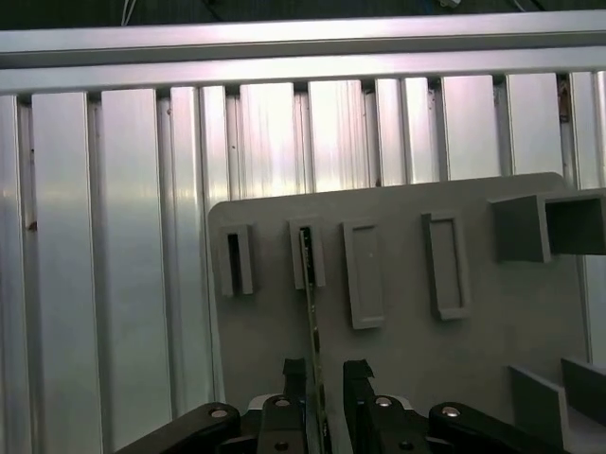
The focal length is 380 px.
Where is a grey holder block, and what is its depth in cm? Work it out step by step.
Location: (442, 229)
Edge pixels: (441, 212), (453, 318)
Size in pixels = √((453 - 441)² + (318 - 212)²) = 107 px
True size ≈ 5.7 cm
Distance = focal length × true size / size in pixels = 380 × 5.7 / 107 = 20.2 cm
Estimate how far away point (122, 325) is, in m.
0.212
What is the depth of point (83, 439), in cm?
20.9
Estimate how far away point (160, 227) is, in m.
0.214
